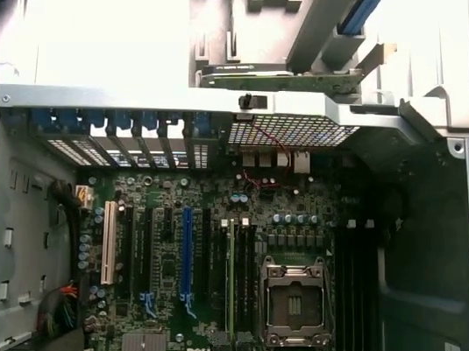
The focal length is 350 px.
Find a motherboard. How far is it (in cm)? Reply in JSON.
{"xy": [192, 256], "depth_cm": 36.8}
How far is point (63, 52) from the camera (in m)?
0.409
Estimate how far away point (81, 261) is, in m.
0.360
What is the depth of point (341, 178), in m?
0.384
